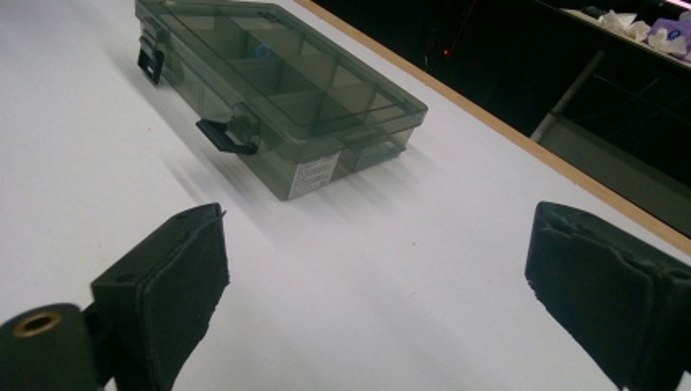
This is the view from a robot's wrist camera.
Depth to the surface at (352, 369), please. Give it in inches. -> Roughly 6.0in.
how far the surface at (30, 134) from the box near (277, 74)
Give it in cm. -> Roughly 15.5cm.
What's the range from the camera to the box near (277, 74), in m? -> Roughly 0.268m.
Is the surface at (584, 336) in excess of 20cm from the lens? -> No.
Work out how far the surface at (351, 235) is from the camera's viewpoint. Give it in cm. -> Roughly 21.2cm.
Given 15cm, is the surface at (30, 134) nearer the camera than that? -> No.
